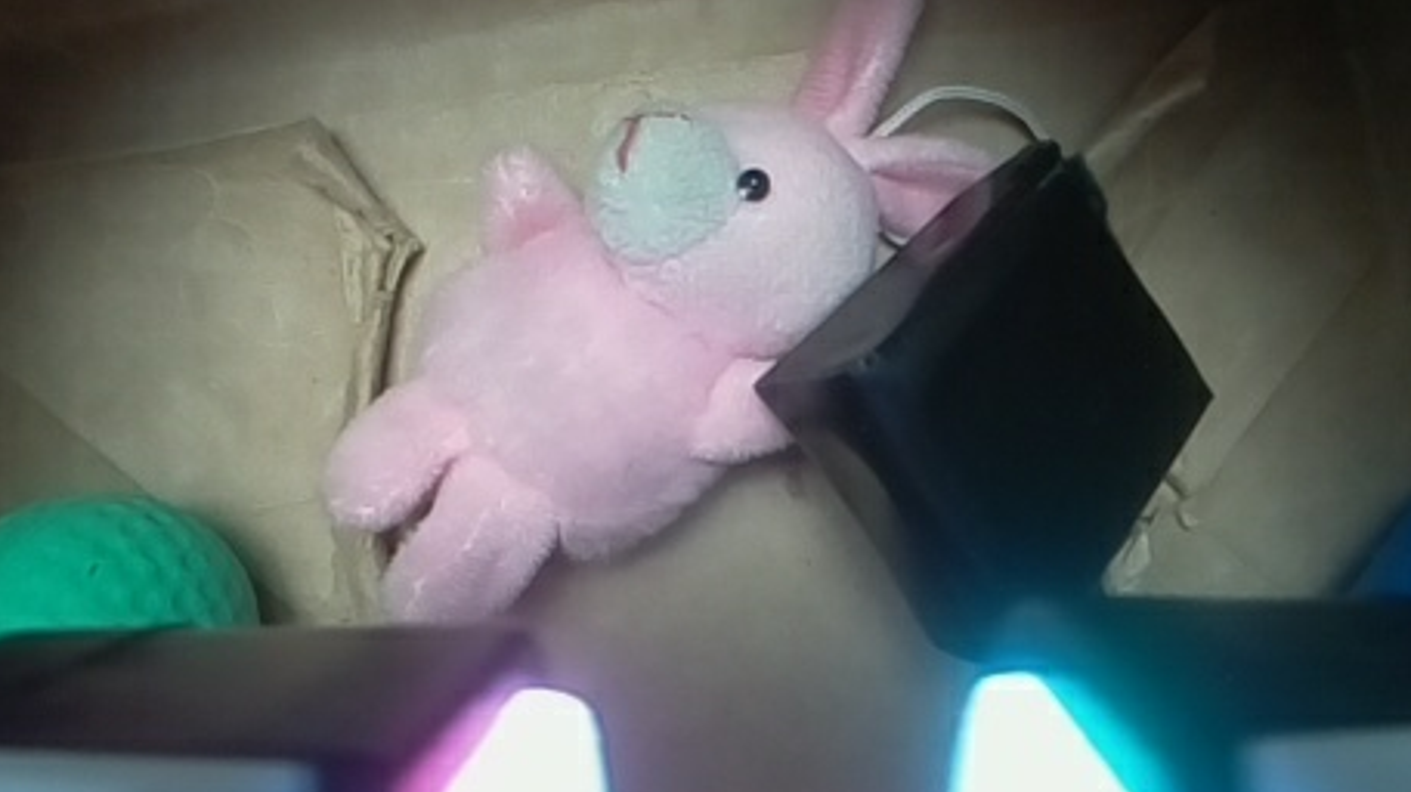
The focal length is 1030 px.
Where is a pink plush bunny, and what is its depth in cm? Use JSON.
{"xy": [580, 397], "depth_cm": 12.5}
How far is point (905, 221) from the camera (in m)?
0.143
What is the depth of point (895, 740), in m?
0.145
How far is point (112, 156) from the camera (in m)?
0.152
